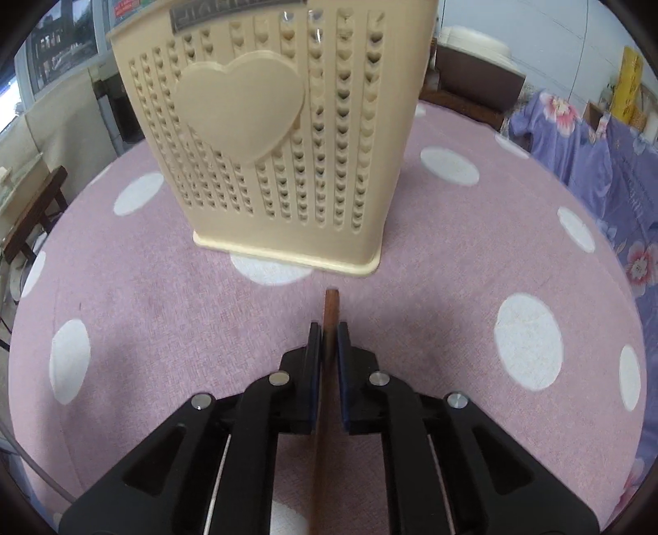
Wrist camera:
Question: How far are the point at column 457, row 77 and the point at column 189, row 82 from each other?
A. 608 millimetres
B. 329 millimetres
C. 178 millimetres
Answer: A.

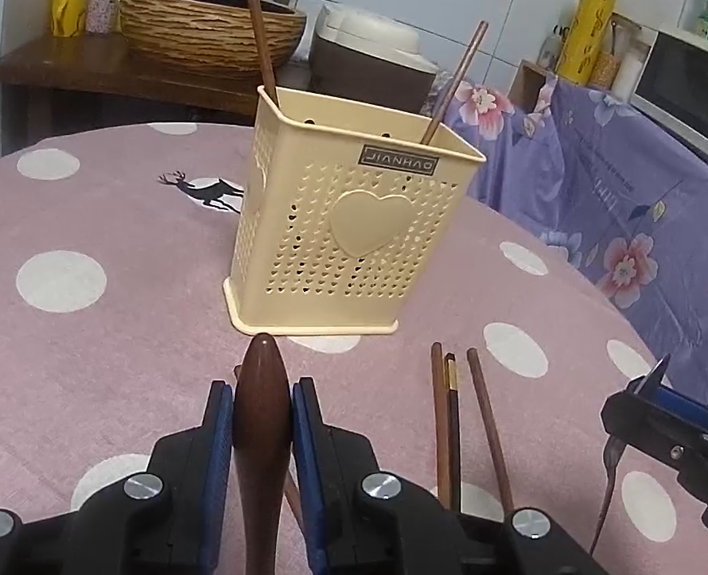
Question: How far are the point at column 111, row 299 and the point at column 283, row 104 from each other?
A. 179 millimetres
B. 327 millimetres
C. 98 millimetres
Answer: A.

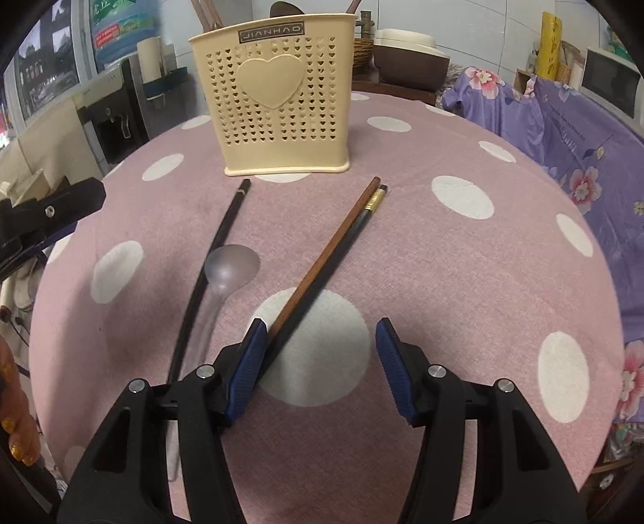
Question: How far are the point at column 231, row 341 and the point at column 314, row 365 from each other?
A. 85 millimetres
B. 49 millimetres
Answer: B.

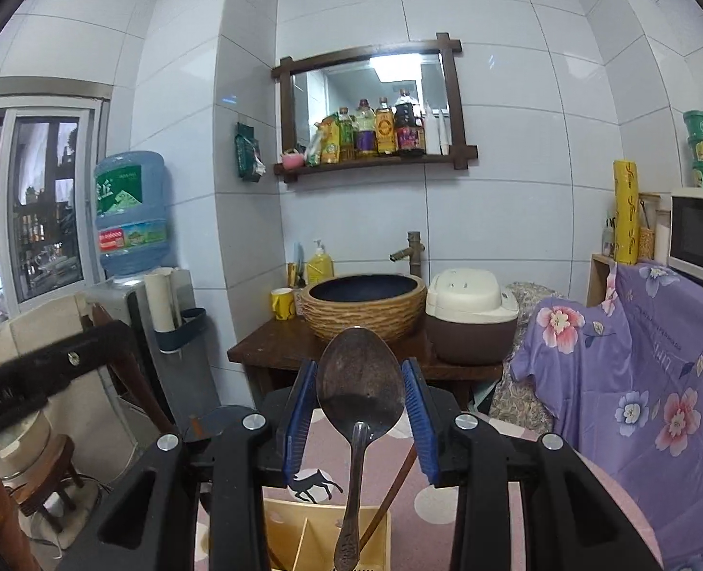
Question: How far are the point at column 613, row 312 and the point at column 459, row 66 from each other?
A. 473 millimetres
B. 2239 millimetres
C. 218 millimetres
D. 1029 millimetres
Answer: D.

